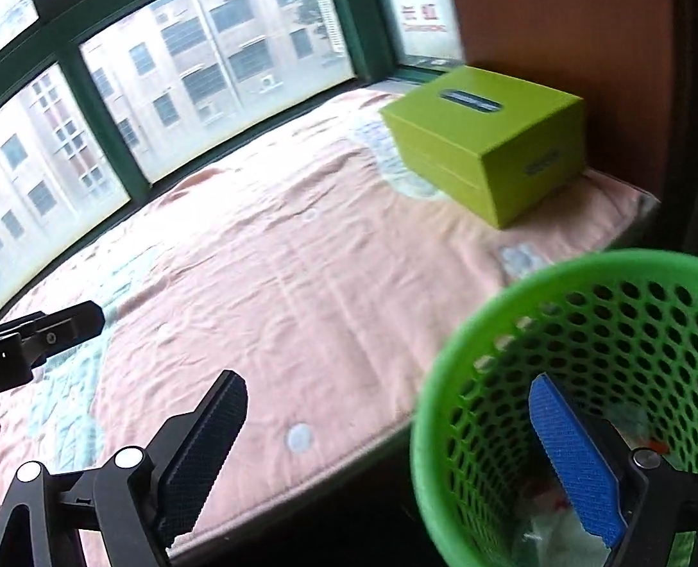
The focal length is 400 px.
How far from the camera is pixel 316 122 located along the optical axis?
76.2 centimetres

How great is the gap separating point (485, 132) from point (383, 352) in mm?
216

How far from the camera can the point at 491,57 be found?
0.417 metres

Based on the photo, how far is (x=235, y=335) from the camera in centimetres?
38.9

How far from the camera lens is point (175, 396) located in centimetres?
35.3

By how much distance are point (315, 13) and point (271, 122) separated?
286 mm

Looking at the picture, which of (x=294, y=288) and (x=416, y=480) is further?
(x=294, y=288)

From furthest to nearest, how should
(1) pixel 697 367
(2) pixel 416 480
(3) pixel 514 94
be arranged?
(3) pixel 514 94, (1) pixel 697 367, (2) pixel 416 480

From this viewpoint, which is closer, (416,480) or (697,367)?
(416,480)

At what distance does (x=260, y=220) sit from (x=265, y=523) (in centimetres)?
39.8

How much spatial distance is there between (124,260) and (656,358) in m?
0.764

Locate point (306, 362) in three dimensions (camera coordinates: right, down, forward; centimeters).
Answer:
(-3.7, 6.6, 33.0)

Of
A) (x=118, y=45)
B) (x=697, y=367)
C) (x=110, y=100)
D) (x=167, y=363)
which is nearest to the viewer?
(x=697, y=367)

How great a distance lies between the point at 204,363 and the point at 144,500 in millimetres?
326

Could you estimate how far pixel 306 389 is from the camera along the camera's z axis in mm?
310

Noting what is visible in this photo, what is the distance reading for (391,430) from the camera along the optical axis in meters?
0.260

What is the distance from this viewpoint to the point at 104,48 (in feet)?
1.967

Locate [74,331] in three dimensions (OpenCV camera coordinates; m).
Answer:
(-0.139, 0.025, 0.162)

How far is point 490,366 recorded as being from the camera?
26.8cm

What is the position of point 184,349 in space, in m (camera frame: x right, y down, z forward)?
(-0.180, 0.072, 0.400)

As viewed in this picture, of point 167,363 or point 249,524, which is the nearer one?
point 249,524

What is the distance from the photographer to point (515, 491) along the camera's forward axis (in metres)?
0.329

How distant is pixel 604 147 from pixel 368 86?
26.25 inches
